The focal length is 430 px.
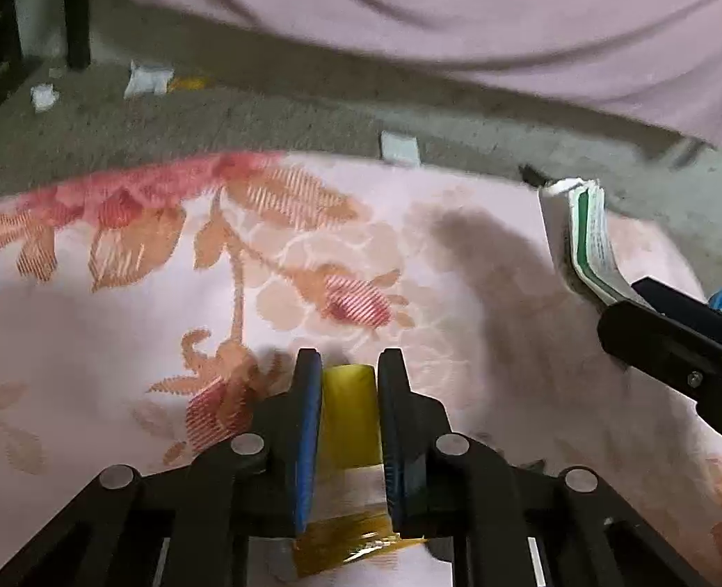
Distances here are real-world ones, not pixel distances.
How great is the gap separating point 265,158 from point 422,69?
0.778 meters

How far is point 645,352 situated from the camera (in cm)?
11.0

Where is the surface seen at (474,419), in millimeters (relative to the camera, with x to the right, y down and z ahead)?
(39, 44, 139)

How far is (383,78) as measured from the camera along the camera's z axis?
93.1cm

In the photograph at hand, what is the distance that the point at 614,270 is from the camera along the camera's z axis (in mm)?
138

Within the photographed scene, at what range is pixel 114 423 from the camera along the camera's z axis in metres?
0.095

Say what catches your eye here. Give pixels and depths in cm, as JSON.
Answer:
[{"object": "amber wrapper", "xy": [343, 540], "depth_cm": 9.9}, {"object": "pink flowered cloth", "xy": [65, 377], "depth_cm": 9.7}]

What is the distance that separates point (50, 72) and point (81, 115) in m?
0.268

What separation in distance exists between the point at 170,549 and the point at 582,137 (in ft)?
4.027

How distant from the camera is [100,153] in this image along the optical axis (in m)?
0.730

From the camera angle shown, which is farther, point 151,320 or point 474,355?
point 474,355

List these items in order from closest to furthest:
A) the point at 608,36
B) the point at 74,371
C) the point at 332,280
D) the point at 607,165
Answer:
the point at 74,371 < the point at 332,280 < the point at 608,36 < the point at 607,165

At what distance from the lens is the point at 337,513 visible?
0.342ft

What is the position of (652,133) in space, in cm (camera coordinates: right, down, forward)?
(83.4, -42.6, 93.9)

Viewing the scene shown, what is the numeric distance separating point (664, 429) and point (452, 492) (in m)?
0.157

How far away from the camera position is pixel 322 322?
0.451 ft

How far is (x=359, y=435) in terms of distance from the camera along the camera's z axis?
109 millimetres

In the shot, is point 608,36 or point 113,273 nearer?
point 113,273
